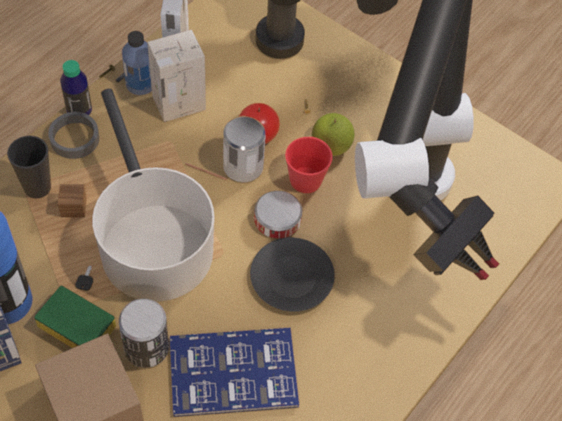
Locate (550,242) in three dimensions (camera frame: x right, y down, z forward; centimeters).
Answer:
(77.6, 9.2, 292.1)

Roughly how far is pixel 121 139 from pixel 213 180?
0.660 feet

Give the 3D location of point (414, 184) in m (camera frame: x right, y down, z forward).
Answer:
(0.195, -0.038, 1.488)

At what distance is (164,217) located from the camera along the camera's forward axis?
180.8cm

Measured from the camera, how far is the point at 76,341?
1638 millimetres

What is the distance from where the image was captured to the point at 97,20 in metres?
3.297

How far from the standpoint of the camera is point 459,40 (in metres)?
1.607

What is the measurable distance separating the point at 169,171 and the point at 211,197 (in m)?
0.135

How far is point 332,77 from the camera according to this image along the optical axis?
6.587 ft

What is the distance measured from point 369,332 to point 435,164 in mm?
320

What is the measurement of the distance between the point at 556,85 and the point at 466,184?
150.1cm

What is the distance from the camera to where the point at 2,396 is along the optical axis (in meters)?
1.619

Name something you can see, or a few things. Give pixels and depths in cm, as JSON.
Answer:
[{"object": "can", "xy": [277, 214], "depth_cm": 178.8}, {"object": "box", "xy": [177, 75], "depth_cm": 183.1}]

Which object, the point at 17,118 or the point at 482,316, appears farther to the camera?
the point at 17,118

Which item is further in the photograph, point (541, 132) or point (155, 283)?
point (541, 132)

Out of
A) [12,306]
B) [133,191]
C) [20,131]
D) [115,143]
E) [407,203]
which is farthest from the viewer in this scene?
[20,131]

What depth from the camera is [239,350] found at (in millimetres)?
1669

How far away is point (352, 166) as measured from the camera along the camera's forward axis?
1894 mm
